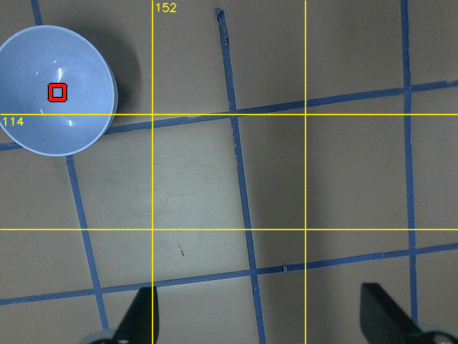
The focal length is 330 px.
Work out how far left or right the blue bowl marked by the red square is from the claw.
From here, 9.6 in to the left.
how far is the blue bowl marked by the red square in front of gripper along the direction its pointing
Still 11.7 in.
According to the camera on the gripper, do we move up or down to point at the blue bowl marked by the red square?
Camera frame says up.
